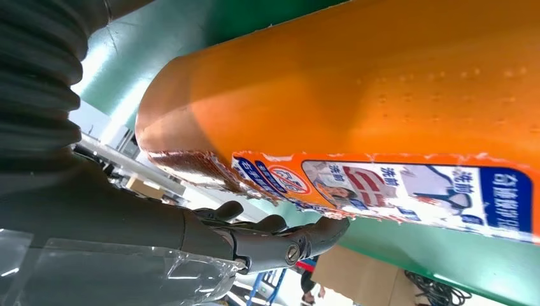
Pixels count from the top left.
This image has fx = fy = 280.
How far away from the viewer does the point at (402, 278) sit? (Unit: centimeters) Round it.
55 centimeters
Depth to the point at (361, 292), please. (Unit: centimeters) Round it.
59 centimeters
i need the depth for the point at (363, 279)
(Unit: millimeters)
595 millimeters
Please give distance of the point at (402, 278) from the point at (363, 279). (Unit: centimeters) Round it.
8 centimeters
